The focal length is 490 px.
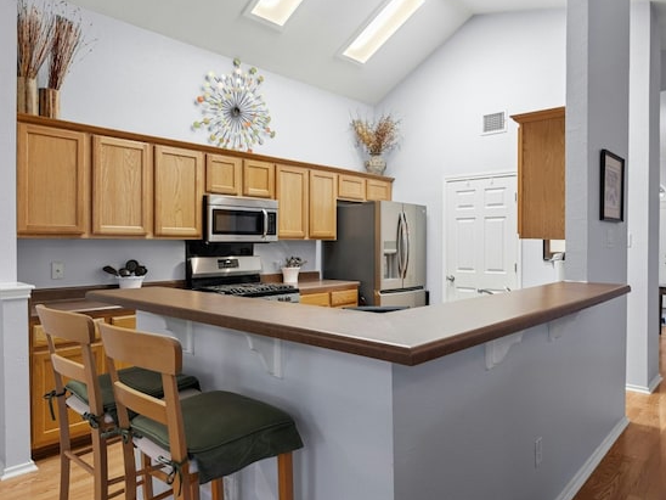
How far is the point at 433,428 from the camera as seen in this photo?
4.61ft

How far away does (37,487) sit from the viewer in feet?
8.67

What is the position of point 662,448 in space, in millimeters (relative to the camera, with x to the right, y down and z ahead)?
(1993, 1196, 2937)

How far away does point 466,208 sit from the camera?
5.34 meters

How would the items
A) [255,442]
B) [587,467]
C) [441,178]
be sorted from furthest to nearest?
1. [441,178]
2. [587,467]
3. [255,442]

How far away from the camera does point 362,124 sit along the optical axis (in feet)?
19.0

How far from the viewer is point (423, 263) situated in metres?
5.58

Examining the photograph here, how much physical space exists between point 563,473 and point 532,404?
23.6 inches

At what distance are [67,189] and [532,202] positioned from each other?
306cm

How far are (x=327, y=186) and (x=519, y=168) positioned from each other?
2.14 metres

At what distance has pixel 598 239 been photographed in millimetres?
2889

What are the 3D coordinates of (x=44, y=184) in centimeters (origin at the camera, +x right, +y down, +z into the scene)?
(-178, -41, 311)

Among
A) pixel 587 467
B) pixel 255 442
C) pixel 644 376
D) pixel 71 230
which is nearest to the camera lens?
pixel 255 442

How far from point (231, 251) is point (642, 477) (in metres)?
3.38

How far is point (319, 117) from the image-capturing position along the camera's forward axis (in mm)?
5403

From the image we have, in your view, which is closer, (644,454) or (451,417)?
(451,417)

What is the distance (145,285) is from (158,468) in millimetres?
2442

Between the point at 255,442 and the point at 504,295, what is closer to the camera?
the point at 255,442

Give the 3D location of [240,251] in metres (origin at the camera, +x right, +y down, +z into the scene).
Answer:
(-0.84, 0.01, 4.53)

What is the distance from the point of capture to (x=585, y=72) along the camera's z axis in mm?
2719

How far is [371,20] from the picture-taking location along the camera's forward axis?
4.76 m

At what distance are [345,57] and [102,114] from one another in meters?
2.51

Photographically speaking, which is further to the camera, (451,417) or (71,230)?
(71,230)
